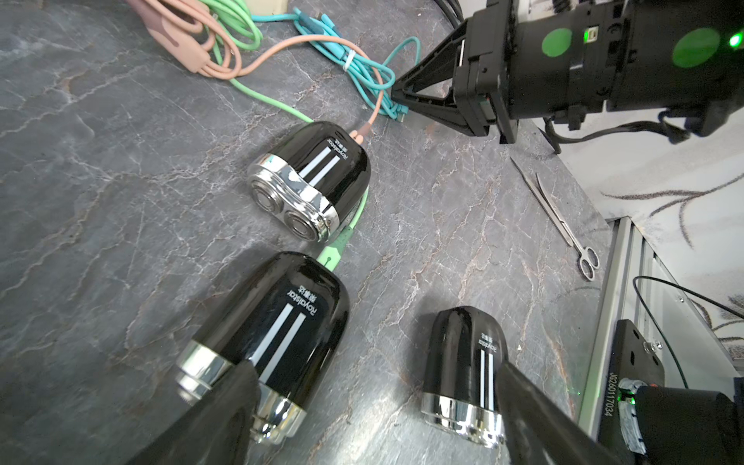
Prompt: how wide would u say the black electric shaver at <308, 181> is
Use centimetres.
Response: 6.3cm

